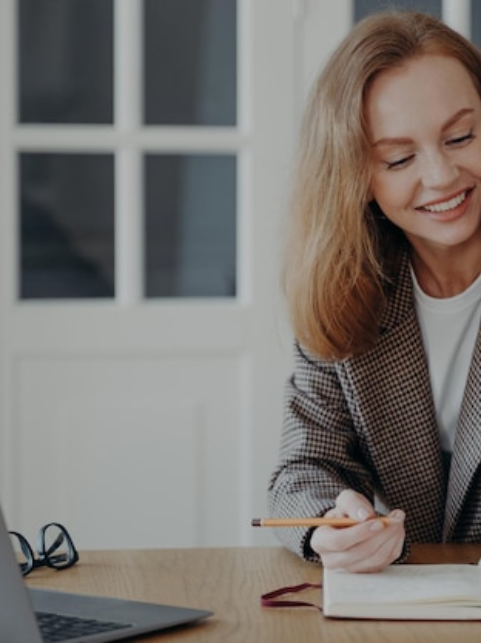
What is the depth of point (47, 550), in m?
1.613
